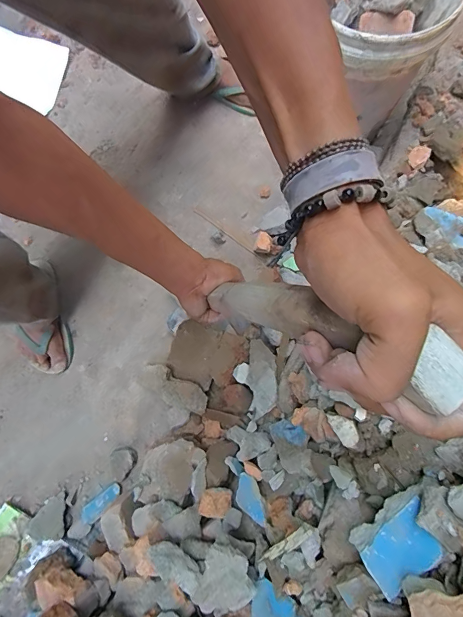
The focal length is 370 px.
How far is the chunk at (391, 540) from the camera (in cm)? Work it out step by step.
Opposite edges: (356, 548), (420, 496)
True size ~ 10.4 cm
Apparent size = sqrt((420 - 356)**2 + (548 - 496)**2) = 82 px
Depth = focal length * true size / apparent size = 370 * 10.4 / 82 = 46.9 cm
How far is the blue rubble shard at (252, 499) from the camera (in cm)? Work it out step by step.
Opposite edges: (244, 472), (259, 525)
True size ~ 9.7 cm
Apparent size = sqrt((259 - 244)**2 + (525 - 472)**2) = 55 px
Depth = focal length * true size / apparent size = 370 * 9.7 / 55 = 65.3 cm
